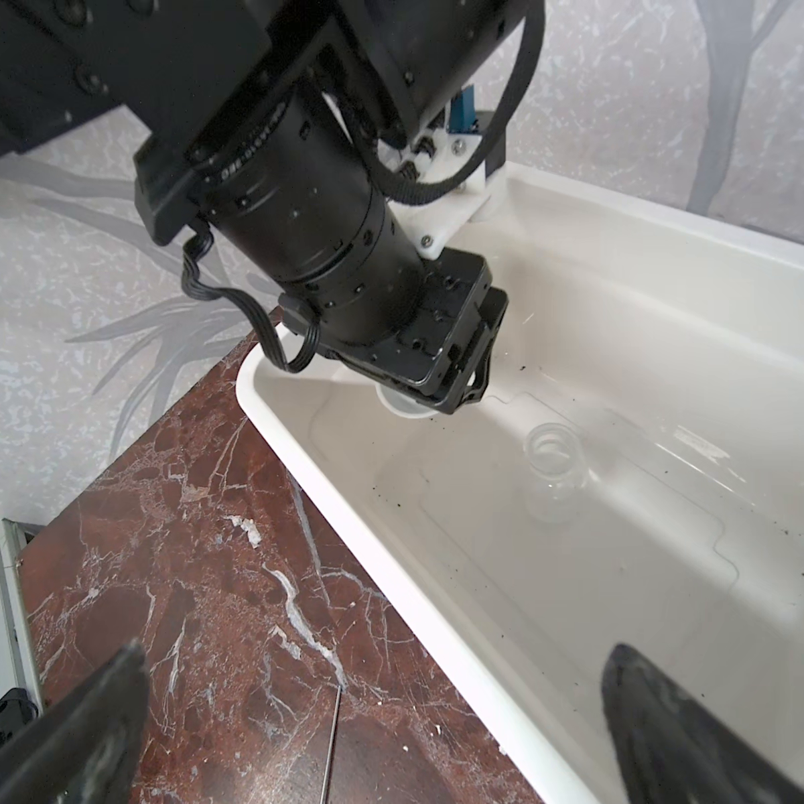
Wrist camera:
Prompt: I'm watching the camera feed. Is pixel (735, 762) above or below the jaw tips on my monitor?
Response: below

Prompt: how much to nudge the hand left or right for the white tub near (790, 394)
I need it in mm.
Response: 228 to the right

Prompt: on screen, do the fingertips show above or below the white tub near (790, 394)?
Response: below

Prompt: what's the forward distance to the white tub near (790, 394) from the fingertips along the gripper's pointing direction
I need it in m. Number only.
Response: 0.154

